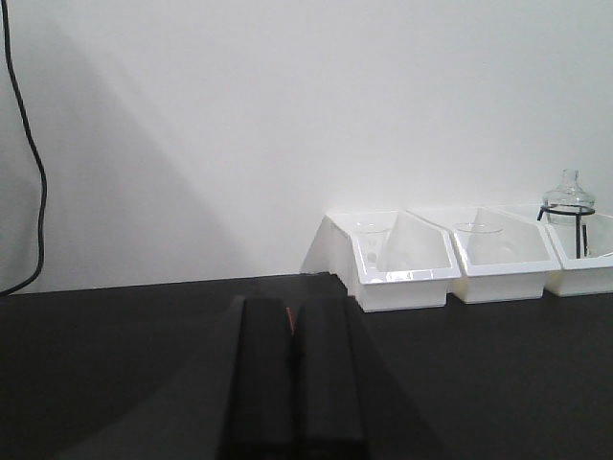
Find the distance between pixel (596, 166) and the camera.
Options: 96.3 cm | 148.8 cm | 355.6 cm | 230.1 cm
96.3 cm
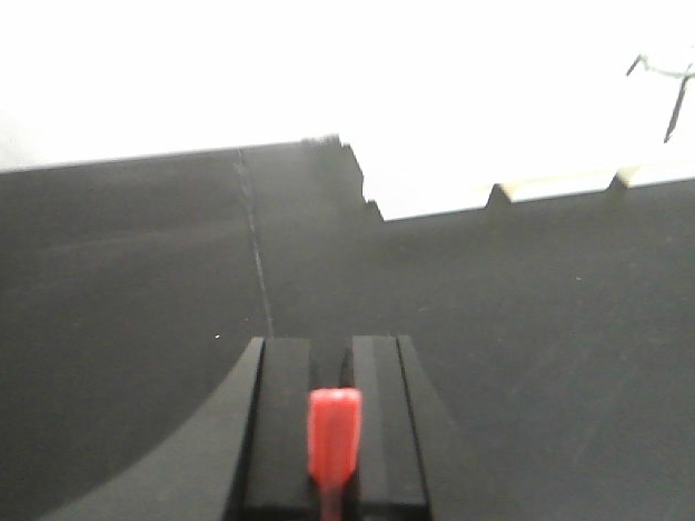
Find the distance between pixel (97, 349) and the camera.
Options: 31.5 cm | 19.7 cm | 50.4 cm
50.4 cm
